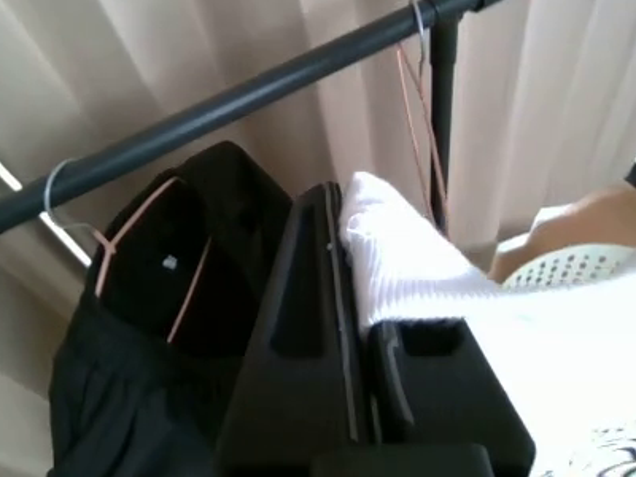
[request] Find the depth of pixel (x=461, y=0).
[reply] Maybe 394mm.
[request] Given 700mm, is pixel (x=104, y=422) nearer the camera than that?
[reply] Yes
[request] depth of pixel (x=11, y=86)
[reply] Depth: 518mm.
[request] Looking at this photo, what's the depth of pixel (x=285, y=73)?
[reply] The camera is 368mm from pixel (x=285, y=73).
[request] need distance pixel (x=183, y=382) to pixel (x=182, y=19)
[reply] It comes to 395mm.
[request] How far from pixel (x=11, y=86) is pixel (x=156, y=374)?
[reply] Best guess: 330mm.
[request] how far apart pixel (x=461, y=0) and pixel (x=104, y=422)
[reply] It's about 430mm.
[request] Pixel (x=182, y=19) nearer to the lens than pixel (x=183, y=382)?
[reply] No
